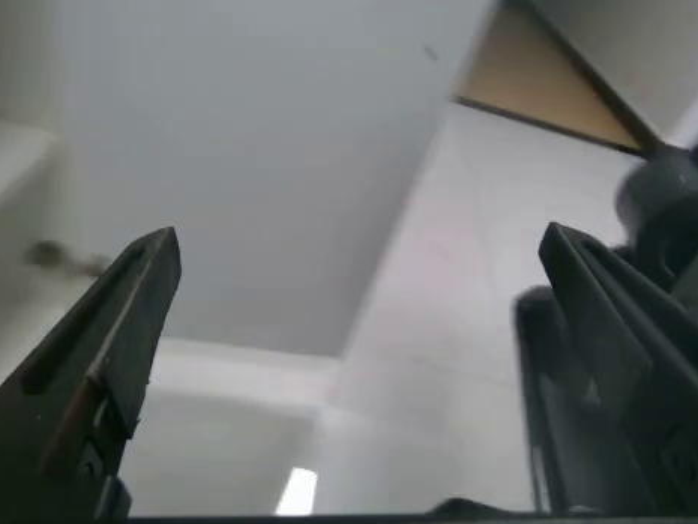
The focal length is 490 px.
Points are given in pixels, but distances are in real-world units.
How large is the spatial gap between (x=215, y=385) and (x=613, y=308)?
695mm

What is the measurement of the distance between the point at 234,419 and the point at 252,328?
0.439 ft

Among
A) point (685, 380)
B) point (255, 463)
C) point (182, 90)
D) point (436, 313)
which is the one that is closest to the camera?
point (685, 380)

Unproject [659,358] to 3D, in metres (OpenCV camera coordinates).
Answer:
(0.053, 0.016, 0.085)

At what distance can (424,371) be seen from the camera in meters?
0.841

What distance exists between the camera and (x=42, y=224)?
1.822 ft

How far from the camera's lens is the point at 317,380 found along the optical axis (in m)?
0.765

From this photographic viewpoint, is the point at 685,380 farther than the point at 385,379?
No

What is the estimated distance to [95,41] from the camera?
431 mm

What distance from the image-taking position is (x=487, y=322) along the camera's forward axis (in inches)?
38.73

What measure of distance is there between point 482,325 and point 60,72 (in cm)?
80.7

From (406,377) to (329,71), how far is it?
523 millimetres

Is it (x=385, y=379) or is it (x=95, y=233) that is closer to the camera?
(x=95, y=233)

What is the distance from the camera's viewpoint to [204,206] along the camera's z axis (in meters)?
0.556

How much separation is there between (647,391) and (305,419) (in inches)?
26.43

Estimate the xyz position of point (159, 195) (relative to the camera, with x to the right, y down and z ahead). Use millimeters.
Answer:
(-216, -75, 543)

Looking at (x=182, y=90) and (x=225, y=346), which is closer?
(x=182, y=90)

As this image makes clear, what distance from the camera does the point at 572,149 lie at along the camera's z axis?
173.7 centimetres

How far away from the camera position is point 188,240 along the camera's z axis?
1.917 feet

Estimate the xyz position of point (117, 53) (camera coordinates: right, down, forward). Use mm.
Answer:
(-215, -193, 440)

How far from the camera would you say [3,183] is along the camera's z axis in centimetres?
43.4

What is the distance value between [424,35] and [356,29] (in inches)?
2.45

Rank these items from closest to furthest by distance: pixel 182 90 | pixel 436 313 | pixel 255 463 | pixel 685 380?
pixel 685 380 → pixel 182 90 → pixel 255 463 → pixel 436 313
